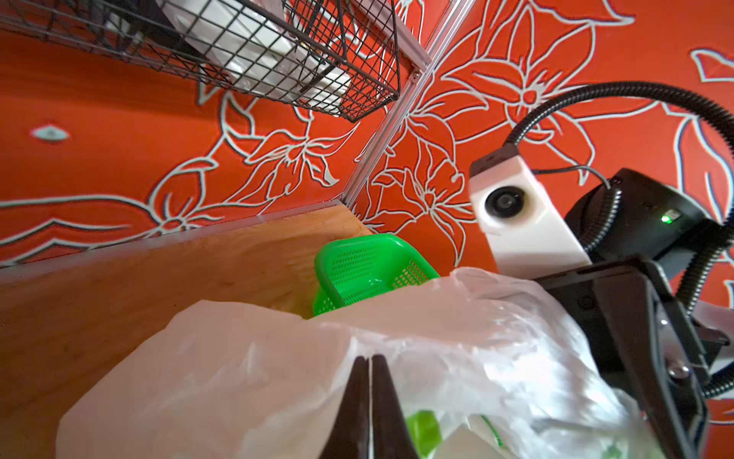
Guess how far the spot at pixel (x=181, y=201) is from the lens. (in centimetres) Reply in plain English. The spot at pixel (x=181, y=201) lies at roughly 37.2 centimetres from the camera.
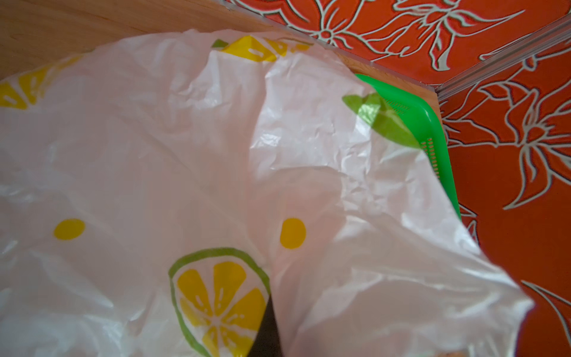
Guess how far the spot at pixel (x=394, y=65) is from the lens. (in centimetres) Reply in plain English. The spot at pixel (x=394, y=65) lies at roughly 53.9 centimetres from the camera.
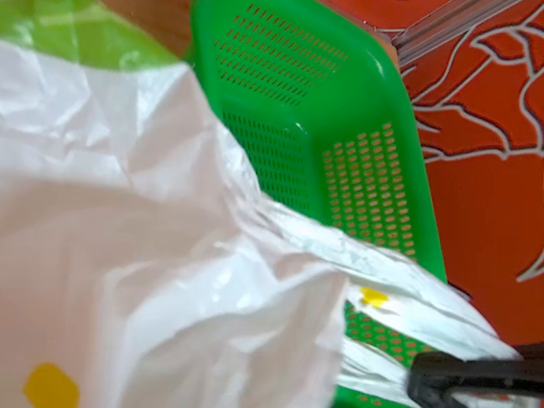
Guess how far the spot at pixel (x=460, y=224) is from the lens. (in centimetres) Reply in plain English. The spot at pixel (x=460, y=224) lies at roughly 74.4 centimetres from the camera.
